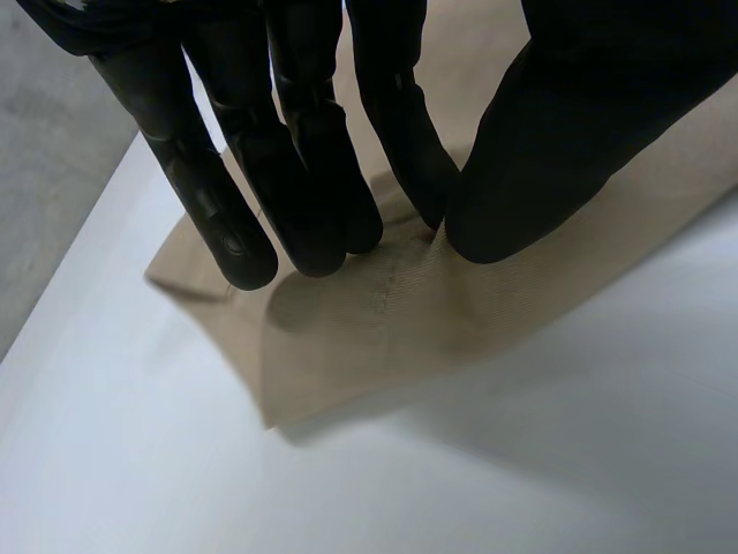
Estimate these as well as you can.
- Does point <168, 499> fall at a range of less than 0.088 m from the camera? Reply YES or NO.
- NO.
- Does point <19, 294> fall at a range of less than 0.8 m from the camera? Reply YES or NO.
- YES.
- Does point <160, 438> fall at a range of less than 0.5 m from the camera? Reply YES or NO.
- YES.
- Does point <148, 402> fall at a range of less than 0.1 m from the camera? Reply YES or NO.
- NO.
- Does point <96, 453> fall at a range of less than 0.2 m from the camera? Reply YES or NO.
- NO.
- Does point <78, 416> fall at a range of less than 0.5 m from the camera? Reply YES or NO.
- YES.
